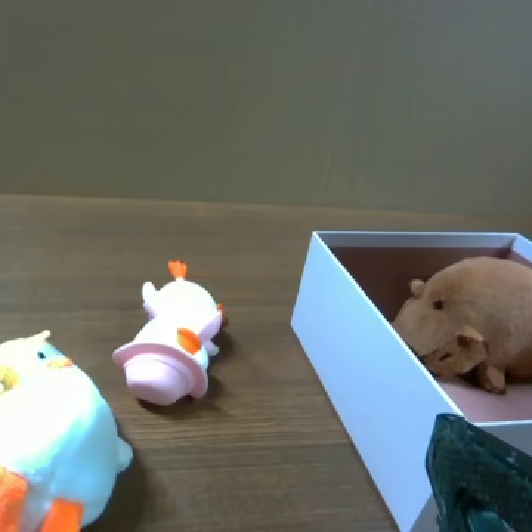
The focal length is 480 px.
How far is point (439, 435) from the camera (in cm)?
9.2
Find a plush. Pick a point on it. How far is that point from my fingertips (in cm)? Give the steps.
Where the fingertips would meet: at (196, 437), depth ≈ 9.5 cm
Plush: at (481, 319), depth ≈ 33.4 cm
Ahead = object depth - fingertip depth = 33.4 - 9.5 = 23.9 cm
Right of the fingertips ≈ 19.7 cm
Down from the fingertips ≈ 0.3 cm
Straight-line distance = √(ahead² + right² + down²) = √(23.9² + 19.7² + 0.3²) = 31.0 cm
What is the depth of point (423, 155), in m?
0.637
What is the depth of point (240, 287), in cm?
46.2
